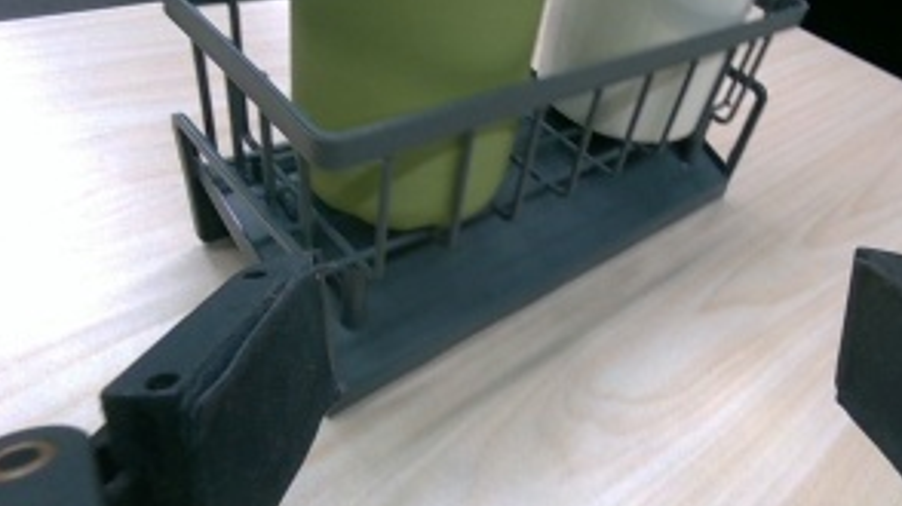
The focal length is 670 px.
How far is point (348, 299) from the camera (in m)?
0.208
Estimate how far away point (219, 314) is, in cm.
7.7
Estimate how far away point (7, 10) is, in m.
1.555
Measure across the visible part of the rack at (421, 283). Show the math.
True size ~ 22.5 cm
Edge pixels: (187, 184), (705, 203)
Size in pixels = sqrt((705 - 187)**2 + (203 - 184)**2) = 518 px
